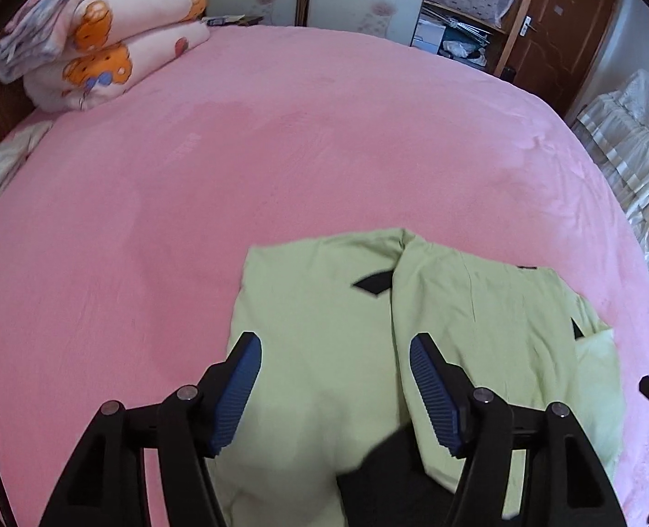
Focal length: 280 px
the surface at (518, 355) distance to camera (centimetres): 21.8
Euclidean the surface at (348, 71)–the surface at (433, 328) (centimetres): 62.9
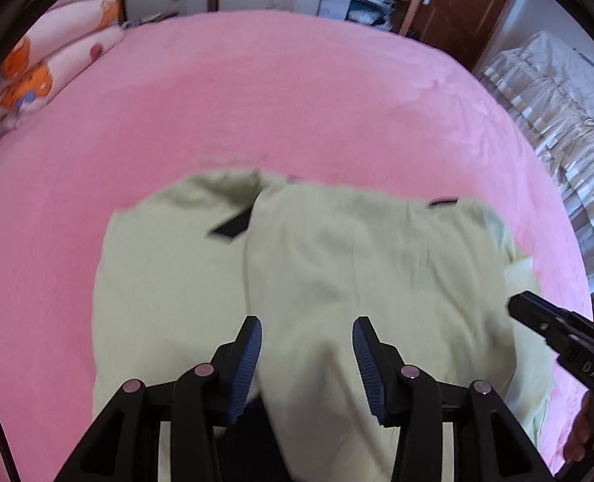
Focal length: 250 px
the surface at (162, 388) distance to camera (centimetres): 6.6
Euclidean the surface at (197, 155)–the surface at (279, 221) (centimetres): 14.8
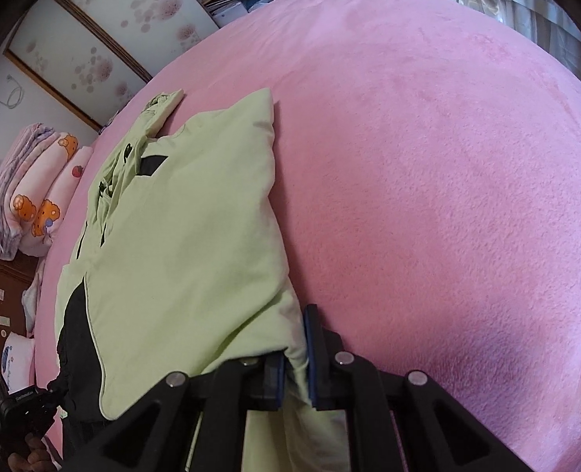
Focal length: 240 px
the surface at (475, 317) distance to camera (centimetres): 6.9
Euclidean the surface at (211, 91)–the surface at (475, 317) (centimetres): 37.7
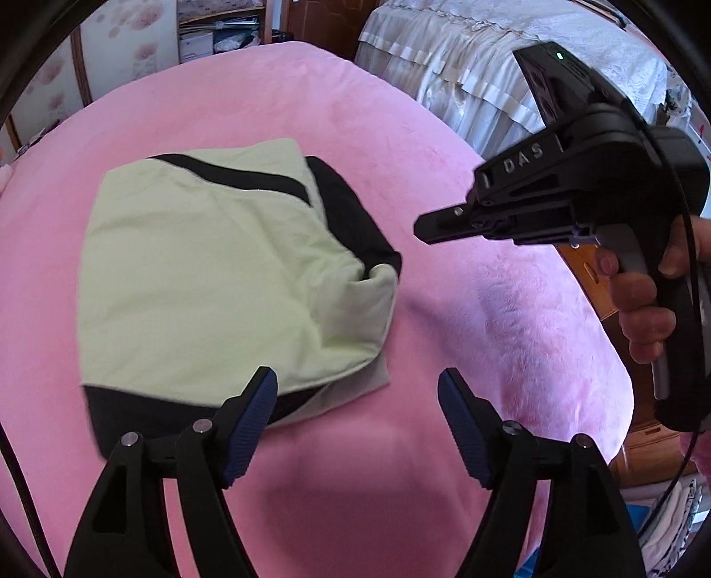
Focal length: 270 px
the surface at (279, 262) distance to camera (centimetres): 23.2
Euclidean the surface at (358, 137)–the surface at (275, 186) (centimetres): 21.5
